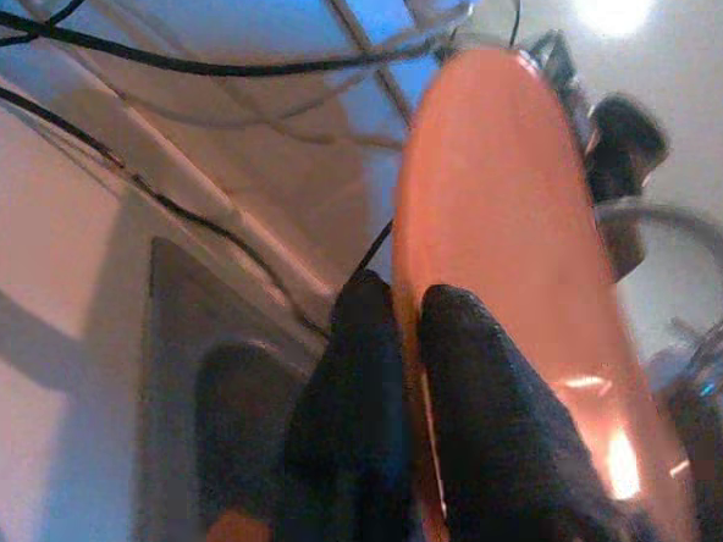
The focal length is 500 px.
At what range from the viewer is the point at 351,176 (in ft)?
1.439

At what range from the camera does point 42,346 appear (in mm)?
196

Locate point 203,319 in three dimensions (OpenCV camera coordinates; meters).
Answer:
(-0.103, 0.032, 0.324)

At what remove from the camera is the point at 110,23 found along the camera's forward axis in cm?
31.8

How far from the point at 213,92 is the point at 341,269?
205mm

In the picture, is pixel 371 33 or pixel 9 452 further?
pixel 371 33

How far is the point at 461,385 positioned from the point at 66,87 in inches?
13.89

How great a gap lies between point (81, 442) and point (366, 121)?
1.027 feet

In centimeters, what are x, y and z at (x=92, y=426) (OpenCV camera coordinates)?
(-10.3, 6.0, 19.1)

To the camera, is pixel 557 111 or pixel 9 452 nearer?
pixel 9 452

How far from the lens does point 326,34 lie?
0.361 meters

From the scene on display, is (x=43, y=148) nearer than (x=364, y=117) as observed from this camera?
Yes

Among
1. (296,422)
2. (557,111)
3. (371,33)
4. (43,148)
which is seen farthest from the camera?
(371,33)

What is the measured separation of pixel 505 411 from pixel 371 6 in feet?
1.123

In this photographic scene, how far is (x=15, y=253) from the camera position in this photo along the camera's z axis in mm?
220

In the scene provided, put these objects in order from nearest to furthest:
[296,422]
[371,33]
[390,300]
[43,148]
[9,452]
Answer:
[296,422] < [390,300] < [9,452] < [43,148] < [371,33]

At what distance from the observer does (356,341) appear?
0.074 meters

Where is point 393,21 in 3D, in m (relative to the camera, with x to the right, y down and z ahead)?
(0.023, -0.176, 0.350)

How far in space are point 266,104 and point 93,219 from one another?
0.155 metres

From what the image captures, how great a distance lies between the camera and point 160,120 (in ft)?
1.188

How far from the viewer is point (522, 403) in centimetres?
6.3

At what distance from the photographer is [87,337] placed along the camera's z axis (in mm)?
223

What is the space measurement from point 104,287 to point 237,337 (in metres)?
0.110
